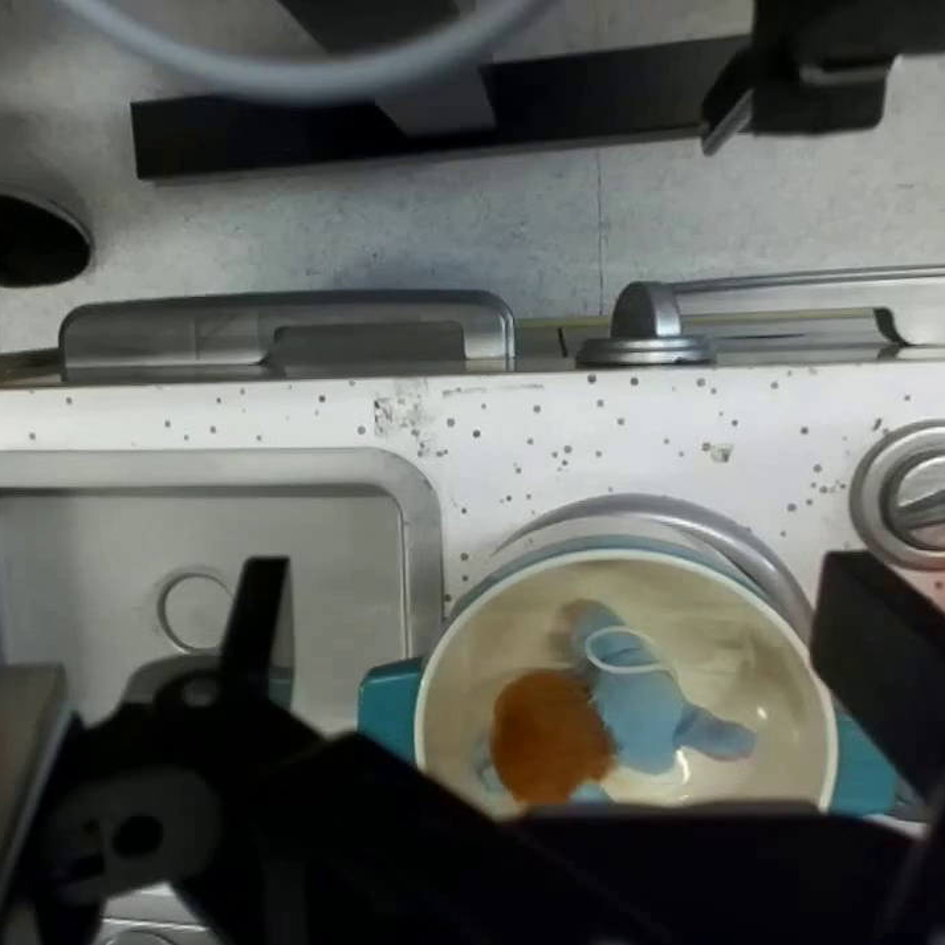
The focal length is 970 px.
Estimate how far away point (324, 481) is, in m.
0.381
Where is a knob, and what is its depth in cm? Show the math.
Location: (935, 492)
Edge pixels: (937, 422), (937, 569)
Size in the image = 569 - 422 = 147 px
Physical size ≈ 5.1 cm
Distance = focal length * physical size / size in the image = 970 * 5.1 / 147 = 33.7 cm
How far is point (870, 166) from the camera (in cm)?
85.0
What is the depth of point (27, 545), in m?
0.483
